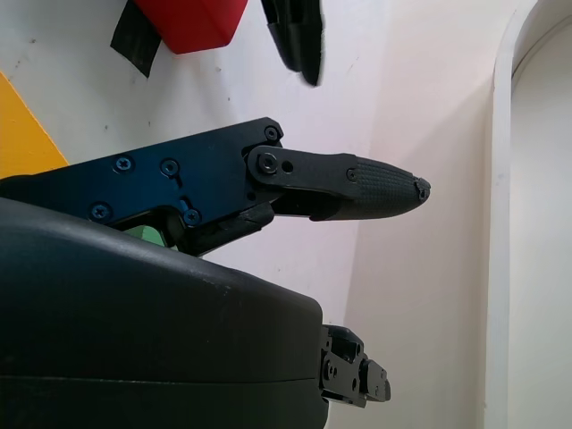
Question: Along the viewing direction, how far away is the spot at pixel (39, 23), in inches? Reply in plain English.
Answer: The distance from the camera to the spot at pixel (39, 23) comes out to 6.5 in.

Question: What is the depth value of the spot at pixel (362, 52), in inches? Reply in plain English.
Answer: Looking through the camera, the spot at pixel (362, 52) is about 26.5 in away.

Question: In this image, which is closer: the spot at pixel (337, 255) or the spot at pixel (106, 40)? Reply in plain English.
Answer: In the comparison between the spot at pixel (337, 255) and the spot at pixel (106, 40), the closer to the camera is the spot at pixel (106, 40).

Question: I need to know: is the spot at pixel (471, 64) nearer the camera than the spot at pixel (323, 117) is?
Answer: no

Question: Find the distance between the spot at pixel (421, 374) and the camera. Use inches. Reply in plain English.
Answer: The spot at pixel (421, 374) sits 30.2 in from the camera.

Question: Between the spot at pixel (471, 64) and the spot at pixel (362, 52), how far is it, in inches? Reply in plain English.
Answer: The Euclidean distance from the spot at pixel (362, 52) to the spot at pixel (471, 64) measures 18.6 in.

